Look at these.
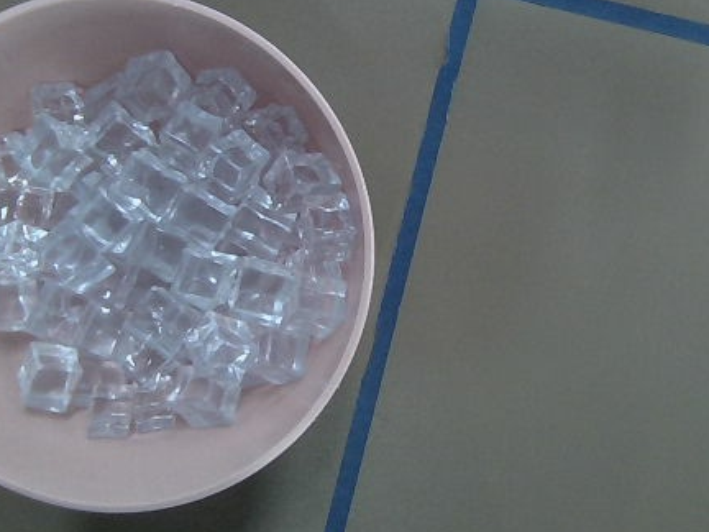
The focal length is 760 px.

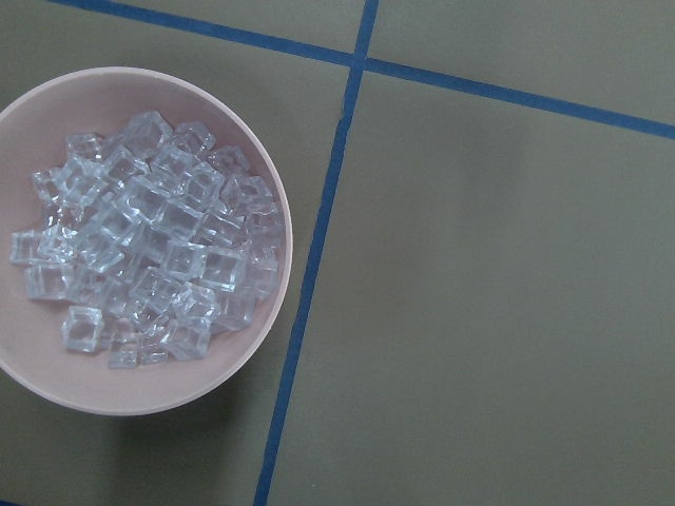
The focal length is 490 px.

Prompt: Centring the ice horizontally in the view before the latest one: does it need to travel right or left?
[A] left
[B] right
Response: B

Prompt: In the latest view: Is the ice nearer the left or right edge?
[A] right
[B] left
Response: B

